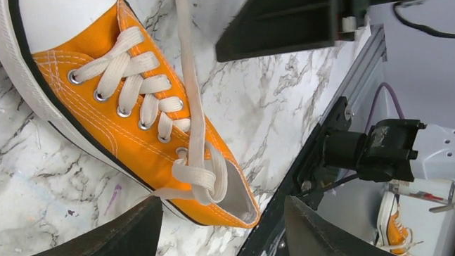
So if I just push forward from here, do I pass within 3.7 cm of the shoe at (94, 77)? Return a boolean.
False
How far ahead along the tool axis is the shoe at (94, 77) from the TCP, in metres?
0.075 m
